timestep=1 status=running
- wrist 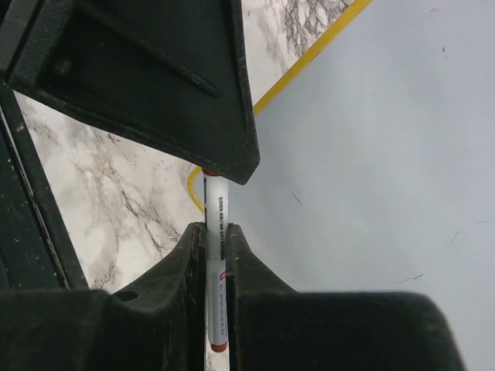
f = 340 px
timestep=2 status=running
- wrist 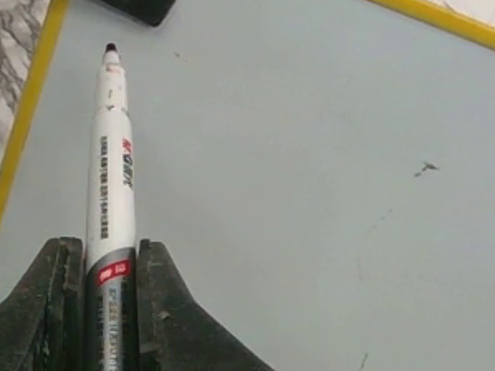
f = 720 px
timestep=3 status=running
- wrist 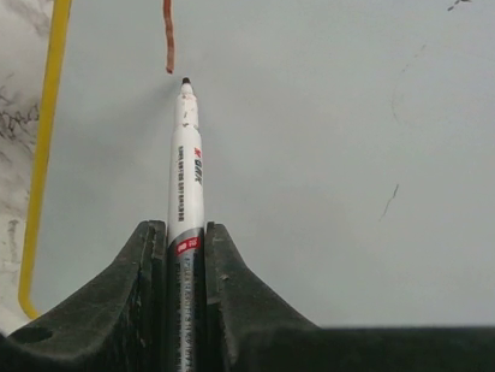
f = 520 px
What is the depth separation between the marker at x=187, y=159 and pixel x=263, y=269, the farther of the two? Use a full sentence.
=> Pixel x=263, y=269 is farther from the camera than the marker at x=187, y=159 by 11 cm.
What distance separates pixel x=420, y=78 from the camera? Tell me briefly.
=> The camera sees pixel x=420, y=78 at a depth of 21 cm.
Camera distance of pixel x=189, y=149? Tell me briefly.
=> Pixel x=189, y=149 sits 16 cm from the camera.
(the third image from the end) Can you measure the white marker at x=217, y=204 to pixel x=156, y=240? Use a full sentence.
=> distance from the white marker at x=217, y=204 to pixel x=156, y=240 is roughly 23 cm
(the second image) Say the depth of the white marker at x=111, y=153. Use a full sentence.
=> The z-distance from the camera to the white marker at x=111, y=153 is 15 cm.
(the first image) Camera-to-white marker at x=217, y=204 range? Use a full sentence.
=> The z-distance from the camera to the white marker at x=217, y=204 is 14 cm.
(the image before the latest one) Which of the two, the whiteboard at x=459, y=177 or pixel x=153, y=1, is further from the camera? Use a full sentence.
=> Of the whiteboard at x=459, y=177 and pixel x=153, y=1, the more remote from the camera is the whiteboard at x=459, y=177.
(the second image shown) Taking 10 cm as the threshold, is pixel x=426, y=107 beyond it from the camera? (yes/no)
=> Yes.
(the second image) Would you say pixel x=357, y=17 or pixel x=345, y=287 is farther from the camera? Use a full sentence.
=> From the camera's viewpoint, the farther of pixel x=357, y=17 and pixel x=345, y=287 is pixel x=345, y=287.
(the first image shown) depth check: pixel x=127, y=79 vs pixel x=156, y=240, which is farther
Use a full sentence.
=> Between pixel x=127, y=79 and pixel x=156, y=240, the one lying at greater depth is pixel x=156, y=240.
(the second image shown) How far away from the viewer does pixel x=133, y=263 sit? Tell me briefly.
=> Pixel x=133, y=263 has a depth from the camera of 14 cm.
